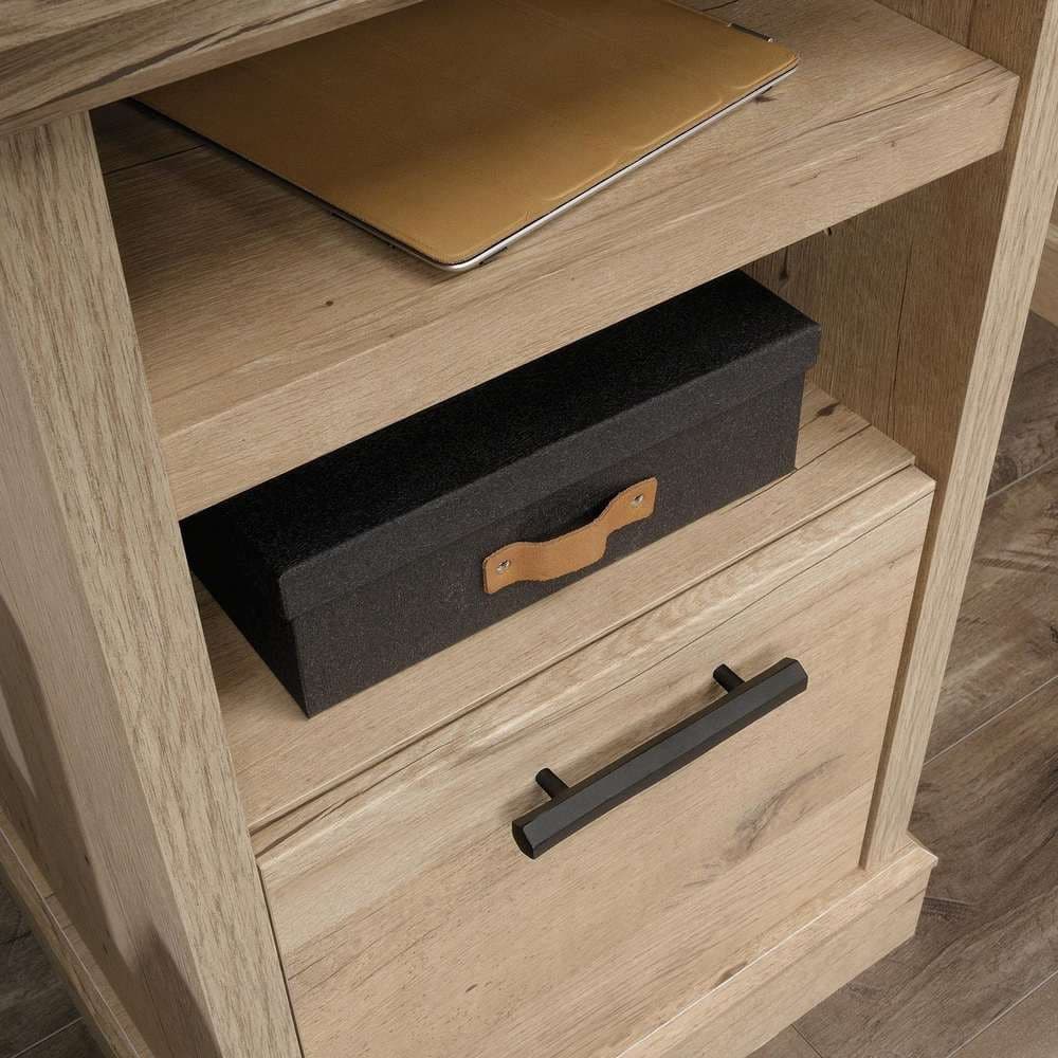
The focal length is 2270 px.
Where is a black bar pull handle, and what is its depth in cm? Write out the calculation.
Position in the image: (655, 755)
Endpoints: (515, 840), (803, 669)
Span in the image = sqrt((803 - 515)**2 + (840 - 669)**2) = 335 px
True span ~ 17.9 cm
Distance from the camera = focal length * true span / span in the image = 2270 * 17.9 / 335 = 121.3 cm
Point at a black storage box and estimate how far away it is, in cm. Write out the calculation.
Position in the image: (506, 485)
Endpoints: (236, 622), (818, 336)
Span in the image = sqrt((818 - 236)**2 + (622 - 336)**2) = 648 px
True span ~ 33.0 cm
Distance from the camera = focal length * true span / span in the image = 2270 * 33.0 / 648 = 115.6 cm
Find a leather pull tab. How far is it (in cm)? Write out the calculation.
Position in the image: (569, 543)
Endpoints: (485, 587), (656, 496)
Span in the image = sqrt((656 - 485)**2 + (587 - 496)**2) = 194 px
True span ~ 10.1 cm
Distance from the camera = focal length * true span / span in the image = 2270 * 10.1 / 194 = 118.2 cm
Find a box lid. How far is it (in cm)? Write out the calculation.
Position in the image: (507, 442)
Endpoints: (240, 565), (803, 315)
Span in the image = sqrt((803 - 240)**2 + (565 - 315)**2) = 616 px
True span ~ 31.0 cm
Distance from the camera = focal length * true span / span in the image = 2270 * 31.0 / 616 = 114.2 cm
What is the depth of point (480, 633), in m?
1.194
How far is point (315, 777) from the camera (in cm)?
112.4
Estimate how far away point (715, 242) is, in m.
1.065
